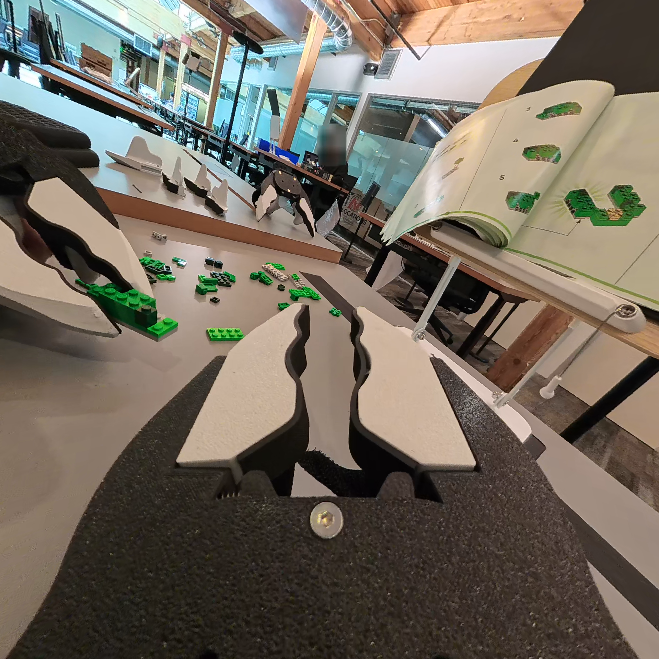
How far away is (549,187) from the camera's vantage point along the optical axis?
0.276 meters

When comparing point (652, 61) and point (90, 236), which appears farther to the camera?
point (652, 61)

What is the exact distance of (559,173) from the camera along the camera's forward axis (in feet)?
0.897

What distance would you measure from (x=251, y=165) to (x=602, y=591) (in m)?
5.552

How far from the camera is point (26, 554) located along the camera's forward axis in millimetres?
104

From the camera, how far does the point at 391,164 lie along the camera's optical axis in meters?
4.854

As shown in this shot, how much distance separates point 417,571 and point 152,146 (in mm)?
1224

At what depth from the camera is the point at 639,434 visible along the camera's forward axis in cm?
256.1

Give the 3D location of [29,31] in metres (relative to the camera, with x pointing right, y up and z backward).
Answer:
(-2.786, 2.770, -2.569)

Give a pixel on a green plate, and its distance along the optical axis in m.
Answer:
(225, 334), 0.258 m

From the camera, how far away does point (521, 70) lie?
0.335 metres

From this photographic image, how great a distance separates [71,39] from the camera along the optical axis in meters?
4.239

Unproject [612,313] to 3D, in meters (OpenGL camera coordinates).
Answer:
(0.224, 0.013, -0.220)

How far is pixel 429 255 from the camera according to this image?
1.795 meters

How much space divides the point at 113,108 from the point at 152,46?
15.744 ft

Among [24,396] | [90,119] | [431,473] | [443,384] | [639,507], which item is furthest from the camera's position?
[90,119]

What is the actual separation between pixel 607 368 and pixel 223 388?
3.845 meters

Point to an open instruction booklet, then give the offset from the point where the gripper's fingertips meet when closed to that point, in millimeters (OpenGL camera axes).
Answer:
(534,171), offset (186, 134, -107)

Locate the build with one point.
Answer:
(128, 303)

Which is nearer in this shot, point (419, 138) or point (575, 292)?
point (575, 292)
